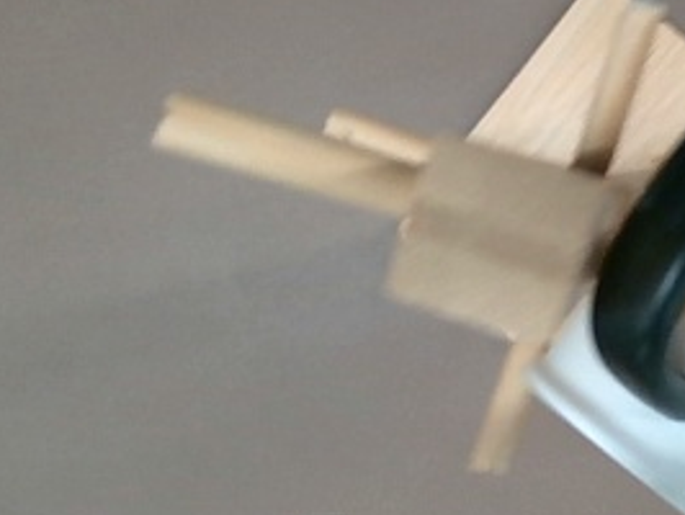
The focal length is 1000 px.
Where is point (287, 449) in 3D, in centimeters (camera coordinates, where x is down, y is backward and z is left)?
(9.7, -51.9, 2.6)

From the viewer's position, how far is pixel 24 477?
1.869 feet

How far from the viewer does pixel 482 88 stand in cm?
47.6

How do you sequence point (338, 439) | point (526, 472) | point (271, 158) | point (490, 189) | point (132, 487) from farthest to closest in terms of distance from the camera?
point (132, 487), point (338, 439), point (526, 472), point (271, 158), point (490, 189)

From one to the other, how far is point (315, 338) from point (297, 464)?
65 mm

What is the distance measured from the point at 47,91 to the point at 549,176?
1.509 ft

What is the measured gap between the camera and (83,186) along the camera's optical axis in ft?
1.80

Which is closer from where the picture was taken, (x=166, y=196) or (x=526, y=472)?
(x=526, y=472)

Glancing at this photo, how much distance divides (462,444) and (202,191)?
18.3cm

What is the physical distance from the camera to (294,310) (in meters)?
0.51

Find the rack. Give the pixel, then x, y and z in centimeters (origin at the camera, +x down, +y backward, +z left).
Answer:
(498, 235), at (-0.3, -13.8, -2.2)

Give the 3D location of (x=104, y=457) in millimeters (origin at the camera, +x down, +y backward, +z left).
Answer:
(104, -554, 121)

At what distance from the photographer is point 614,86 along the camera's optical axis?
23.5 centimetres

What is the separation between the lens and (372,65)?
1.620 feet

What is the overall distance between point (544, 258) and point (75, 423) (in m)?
0.46

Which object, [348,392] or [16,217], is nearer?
[348,392]

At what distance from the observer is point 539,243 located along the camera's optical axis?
0.14m

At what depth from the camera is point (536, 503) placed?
478mm
